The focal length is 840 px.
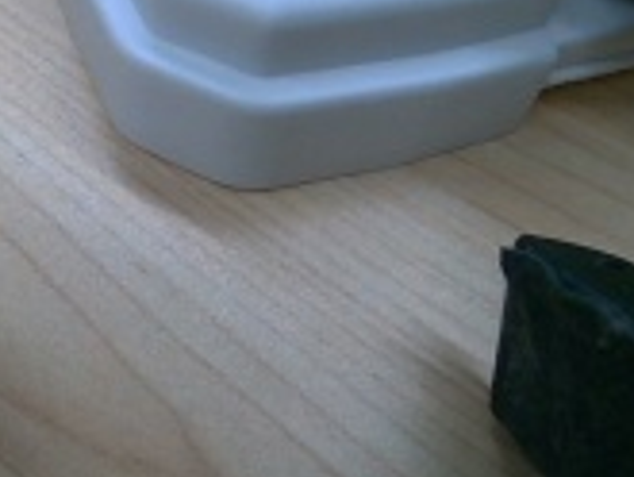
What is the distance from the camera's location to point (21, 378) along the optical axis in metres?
0.103

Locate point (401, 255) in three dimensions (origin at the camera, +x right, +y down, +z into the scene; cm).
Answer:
(1.1, 0.2, 12.4)

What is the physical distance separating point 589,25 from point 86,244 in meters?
0.077

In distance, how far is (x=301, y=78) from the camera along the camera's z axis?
0.360 feet

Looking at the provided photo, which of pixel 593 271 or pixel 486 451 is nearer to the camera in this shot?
pixel 593 271

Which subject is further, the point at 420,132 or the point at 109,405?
the point at 420,132

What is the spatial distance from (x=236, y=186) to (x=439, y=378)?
1.51 inches

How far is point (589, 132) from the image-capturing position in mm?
142

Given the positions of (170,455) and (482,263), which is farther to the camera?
(482,263)

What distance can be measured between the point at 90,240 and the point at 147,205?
1.0 centimetres

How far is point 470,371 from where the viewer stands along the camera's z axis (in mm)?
118

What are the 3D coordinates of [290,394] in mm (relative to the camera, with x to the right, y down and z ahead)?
(-4, 20, 110)

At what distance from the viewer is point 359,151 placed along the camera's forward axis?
0.124 metres

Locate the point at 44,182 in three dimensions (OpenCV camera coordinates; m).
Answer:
(-0.040, -0.008, 0.117)

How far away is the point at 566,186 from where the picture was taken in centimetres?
13.6

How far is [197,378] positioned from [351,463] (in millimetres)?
22

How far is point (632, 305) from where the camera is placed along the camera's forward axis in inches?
3.18

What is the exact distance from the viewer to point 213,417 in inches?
4.20

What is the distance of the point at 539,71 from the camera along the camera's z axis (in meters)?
0.124

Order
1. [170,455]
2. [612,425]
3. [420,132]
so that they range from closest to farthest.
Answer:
1. [612,425]
2. [170,455]
3. [420,132]

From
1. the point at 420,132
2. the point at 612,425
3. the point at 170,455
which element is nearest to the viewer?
the point at 612,425

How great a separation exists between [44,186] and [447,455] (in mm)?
65
